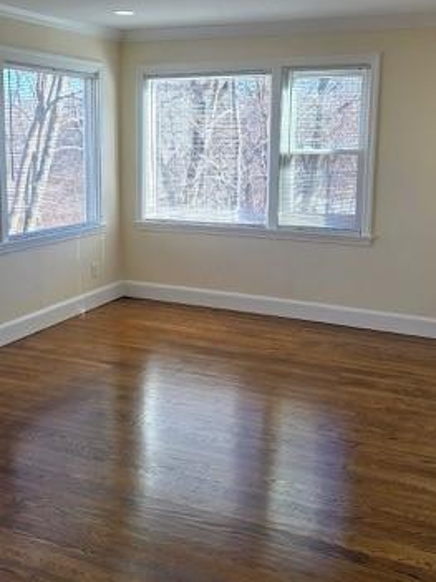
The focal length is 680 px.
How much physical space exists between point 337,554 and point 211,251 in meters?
3.66

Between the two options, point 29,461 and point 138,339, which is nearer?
point 29,461

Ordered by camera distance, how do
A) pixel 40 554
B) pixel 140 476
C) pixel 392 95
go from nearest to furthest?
pixel 40 554 → pixel 140 476 → pixel 392 95

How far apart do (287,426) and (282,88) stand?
114 inches

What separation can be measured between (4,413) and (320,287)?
2855 millimetres

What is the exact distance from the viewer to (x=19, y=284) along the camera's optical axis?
199 inches

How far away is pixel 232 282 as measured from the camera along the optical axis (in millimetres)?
5985

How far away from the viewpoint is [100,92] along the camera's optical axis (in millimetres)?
5700

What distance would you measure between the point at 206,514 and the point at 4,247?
2.74 metres

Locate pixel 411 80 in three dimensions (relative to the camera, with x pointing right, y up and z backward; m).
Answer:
(1.44, 1.57, -5.02)

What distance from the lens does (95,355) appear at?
480cm

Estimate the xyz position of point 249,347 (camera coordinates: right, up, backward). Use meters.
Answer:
(0.23, -0.41, -5.07)

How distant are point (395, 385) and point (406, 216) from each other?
149 cm

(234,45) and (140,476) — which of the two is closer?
(140,476)

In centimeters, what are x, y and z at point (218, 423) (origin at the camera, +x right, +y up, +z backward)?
(0, -71, -375)

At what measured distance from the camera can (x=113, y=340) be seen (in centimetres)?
515

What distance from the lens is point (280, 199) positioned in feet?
18.5

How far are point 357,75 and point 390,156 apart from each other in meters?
0.68

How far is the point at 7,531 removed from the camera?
8.88 ft

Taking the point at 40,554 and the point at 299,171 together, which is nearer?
the point at 40,554

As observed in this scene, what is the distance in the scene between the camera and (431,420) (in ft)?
12.7

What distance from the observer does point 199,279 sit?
612 centimetres

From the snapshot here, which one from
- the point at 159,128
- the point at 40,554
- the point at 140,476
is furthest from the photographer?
the point at 159,128
